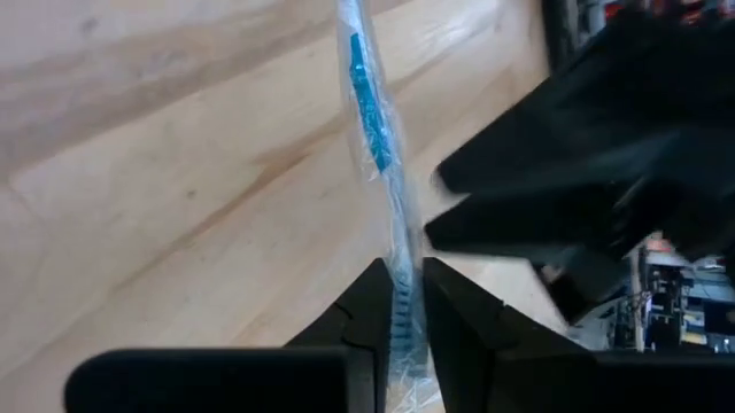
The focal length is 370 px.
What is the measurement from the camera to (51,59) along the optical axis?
0.110 meters

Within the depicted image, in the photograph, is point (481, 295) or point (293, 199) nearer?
point (481, 295)

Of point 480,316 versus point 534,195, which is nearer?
point 480,316

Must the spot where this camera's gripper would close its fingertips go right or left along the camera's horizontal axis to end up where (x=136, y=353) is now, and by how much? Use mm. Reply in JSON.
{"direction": "left", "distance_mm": 33}

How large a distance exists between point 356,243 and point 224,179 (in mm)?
88

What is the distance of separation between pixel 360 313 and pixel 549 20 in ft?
1.746

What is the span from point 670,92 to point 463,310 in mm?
86

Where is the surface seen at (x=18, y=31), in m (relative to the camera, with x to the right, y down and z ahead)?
(-0.100, -0.050, 0.105)

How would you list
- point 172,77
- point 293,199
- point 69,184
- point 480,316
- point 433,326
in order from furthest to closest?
point 293,199 → point 172,77 → point 69,184 → point 433,326 → point 480,316

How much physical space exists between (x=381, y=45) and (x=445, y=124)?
0.088 metres

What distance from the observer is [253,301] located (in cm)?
16.5

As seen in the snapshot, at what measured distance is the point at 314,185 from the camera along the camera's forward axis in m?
0.191

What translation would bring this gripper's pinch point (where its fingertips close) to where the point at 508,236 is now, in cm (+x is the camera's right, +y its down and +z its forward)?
(4.0, -0.8, 2.6)

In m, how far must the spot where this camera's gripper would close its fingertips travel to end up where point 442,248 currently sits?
0.026

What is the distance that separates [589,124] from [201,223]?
0.456 feet

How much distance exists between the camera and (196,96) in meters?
0.144

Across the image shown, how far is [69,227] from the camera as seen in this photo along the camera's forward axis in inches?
4.51

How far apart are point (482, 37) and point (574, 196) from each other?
0.250 meters

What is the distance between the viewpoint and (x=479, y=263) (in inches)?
13.61

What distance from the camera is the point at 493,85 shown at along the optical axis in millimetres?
362

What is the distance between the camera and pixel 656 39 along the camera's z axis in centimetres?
10.3

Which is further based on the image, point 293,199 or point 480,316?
point 293,199

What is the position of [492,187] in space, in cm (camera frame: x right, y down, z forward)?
(3.4, -0.6, 10.3)

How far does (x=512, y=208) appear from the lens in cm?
14.3

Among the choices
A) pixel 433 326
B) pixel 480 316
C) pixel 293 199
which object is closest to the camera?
pixel 480 316

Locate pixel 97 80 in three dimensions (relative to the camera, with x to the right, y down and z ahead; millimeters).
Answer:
(-88, -41, 119)

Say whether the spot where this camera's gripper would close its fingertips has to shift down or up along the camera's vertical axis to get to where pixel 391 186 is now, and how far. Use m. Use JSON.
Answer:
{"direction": "up", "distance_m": 0.026}
